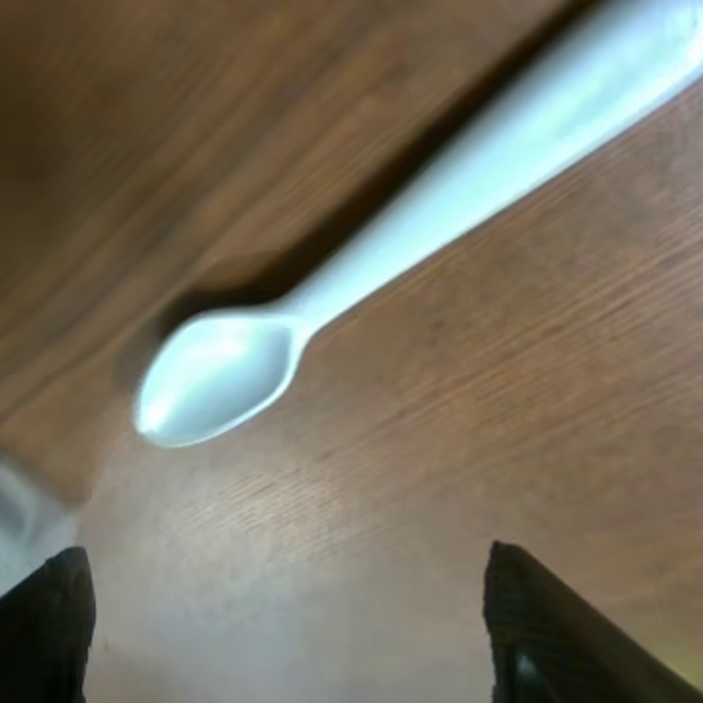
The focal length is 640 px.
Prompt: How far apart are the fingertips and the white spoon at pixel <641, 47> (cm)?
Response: 11.4 centimetres.

